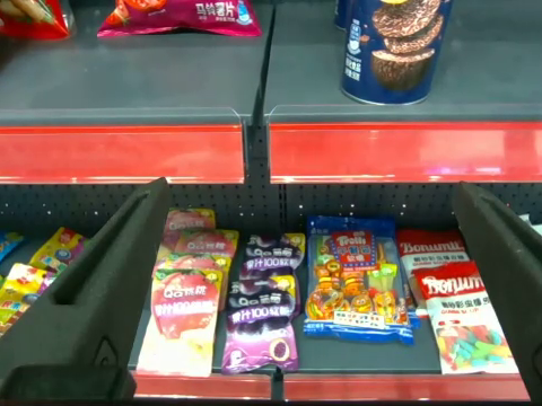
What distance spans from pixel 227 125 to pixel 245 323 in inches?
15.53

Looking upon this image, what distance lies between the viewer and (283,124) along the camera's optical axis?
0.24 m

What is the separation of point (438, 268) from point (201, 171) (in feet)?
1.59

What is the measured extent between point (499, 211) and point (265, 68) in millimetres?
260

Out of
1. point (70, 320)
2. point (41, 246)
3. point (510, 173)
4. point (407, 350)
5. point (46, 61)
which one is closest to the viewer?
point (70, 320)

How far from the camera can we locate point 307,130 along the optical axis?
23.6 centimetres

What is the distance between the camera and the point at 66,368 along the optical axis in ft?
0.21

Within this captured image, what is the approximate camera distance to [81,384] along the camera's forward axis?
0.06 metres

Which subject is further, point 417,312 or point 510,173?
point 417,312

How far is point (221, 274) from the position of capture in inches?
23.69

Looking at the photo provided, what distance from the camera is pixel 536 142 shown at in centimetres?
22.3

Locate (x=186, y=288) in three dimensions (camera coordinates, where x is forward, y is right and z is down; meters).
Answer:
(0.588, -0.132, 0.136)

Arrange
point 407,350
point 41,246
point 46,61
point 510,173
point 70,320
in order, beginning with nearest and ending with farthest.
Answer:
1. point 70,320
2. point 510,173
3. point 46,61
4. point 407,350
5. point 41,246

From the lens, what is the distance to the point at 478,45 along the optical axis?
0.32 meters

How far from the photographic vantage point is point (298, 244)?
660 mm

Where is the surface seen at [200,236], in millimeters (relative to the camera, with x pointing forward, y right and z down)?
(703, -131, 64)

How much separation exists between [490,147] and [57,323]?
245 millimetres

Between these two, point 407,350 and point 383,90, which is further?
point 407,350

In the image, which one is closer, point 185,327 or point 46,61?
point 46,61

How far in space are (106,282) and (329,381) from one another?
19.91 inches

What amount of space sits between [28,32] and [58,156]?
0.733 feet

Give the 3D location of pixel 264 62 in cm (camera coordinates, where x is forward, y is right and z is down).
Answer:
(32.8, -0.5, -12.4)

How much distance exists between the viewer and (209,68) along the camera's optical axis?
316 millimetres
